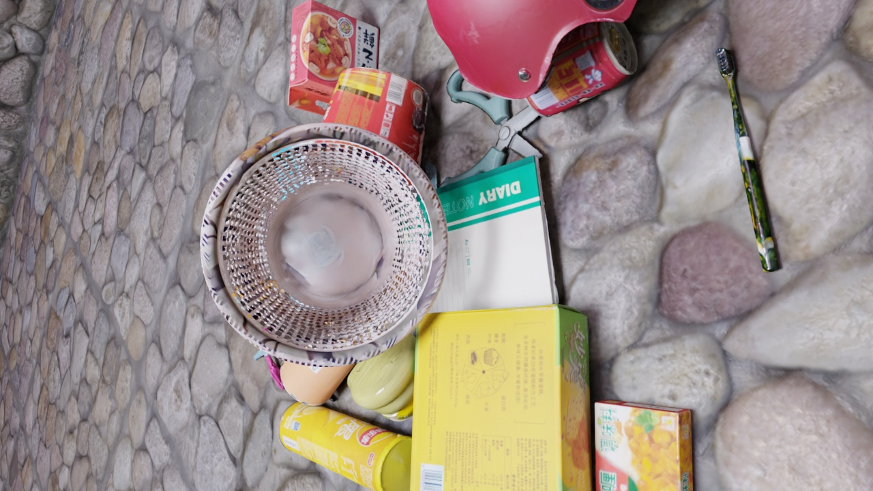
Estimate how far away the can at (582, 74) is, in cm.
58.0
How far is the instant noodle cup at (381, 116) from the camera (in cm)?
73.8
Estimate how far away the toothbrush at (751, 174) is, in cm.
49.2
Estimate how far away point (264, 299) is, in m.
0.901
